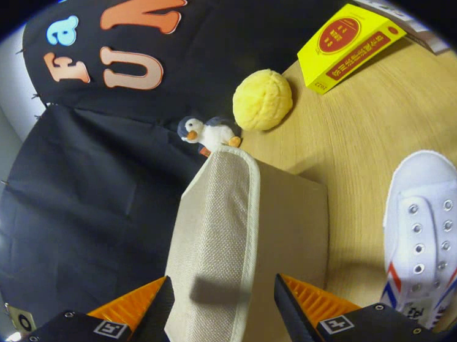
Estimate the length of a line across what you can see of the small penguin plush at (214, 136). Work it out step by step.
Actual size ~ 19.0 cm
Opposite edges: (180, 136), (238, 136)
Size in pixels = 238 - 180 = 58 px
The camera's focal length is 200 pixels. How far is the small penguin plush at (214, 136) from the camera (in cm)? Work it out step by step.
Distance = focal length * actual size / size in pixels = 200 * 19.0 / 58 = 65.5 cm
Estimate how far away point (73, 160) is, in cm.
87.3
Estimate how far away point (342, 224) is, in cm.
21.4
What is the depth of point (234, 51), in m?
0.501
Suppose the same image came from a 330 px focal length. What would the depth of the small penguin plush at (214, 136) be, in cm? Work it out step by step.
Distance = focal length * actual size / size in pixels = 330 * 19.0 / 58 = 108.1 cm
